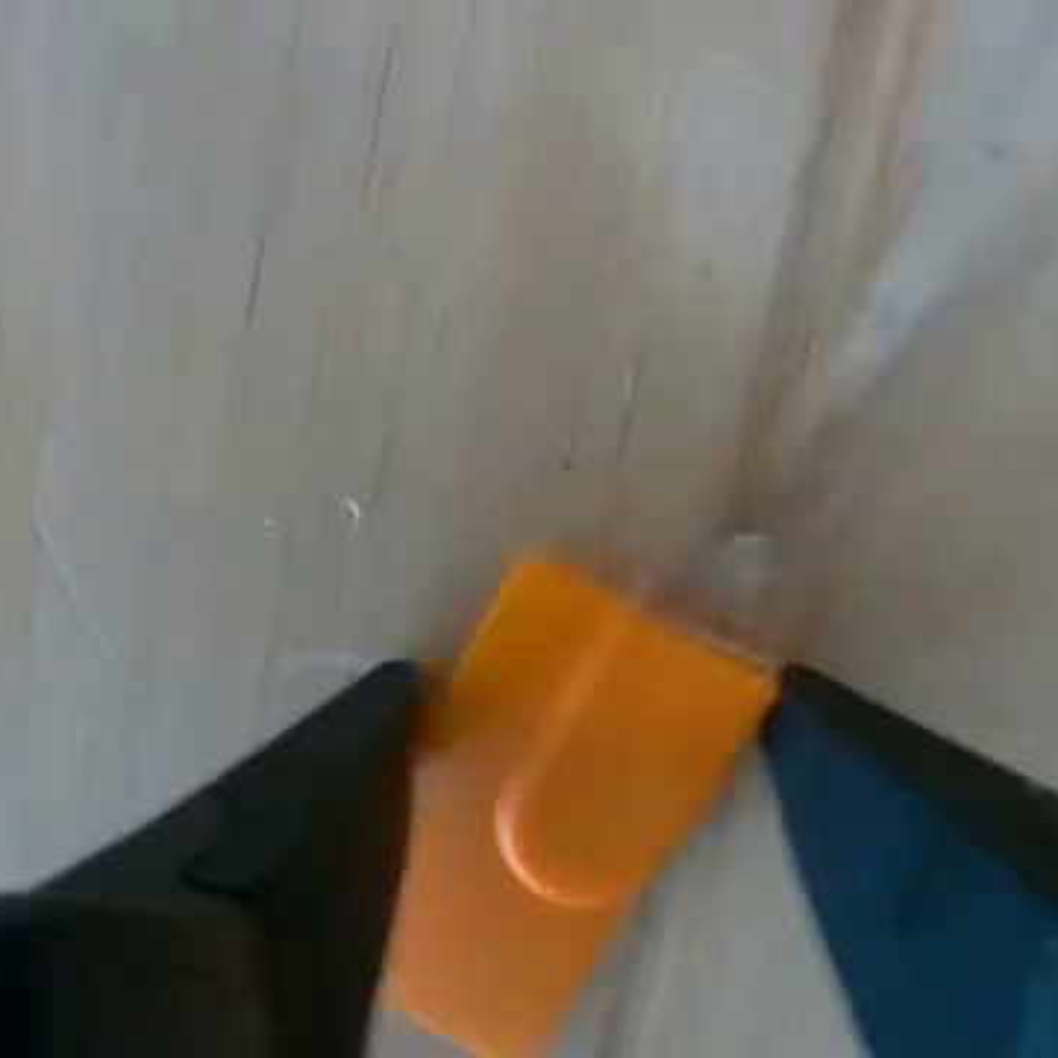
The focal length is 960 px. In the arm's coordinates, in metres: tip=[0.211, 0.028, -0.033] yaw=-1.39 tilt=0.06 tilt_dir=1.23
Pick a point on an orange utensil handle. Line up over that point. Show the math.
Orange utensil handle: pixel (574, 783)
Where the gripper would land: (596, 704)
Error right in the picture: about -0.003 m
Error up in the picture: about -0.005 m
Picture right, in the arm's axes = (cos(yaw), sin(yaw)) = (cos(-1.39), sin(-1.39)) = (0.180, -0.984)
Picture up, in the arm's axes = (-sin(yaw), cos(yaw)) = (0.984, 0.180)
Move = error right * picture right + error up * picture up = -0.003 * (0.180, -0.984) + (-0.005) * (0.984, 0.180) = (-0.005, 0.002) m
Goal = tip + move = (0.211, 0.028) + (-0.005, 0.002) = (0.206, 0.030) m
Distance to move = sqrt((-0.005)^2 + 0.002^2) = 0.005 m
Lined up before the move (within 0.02 m)? 0.005 < 0.02, so yes
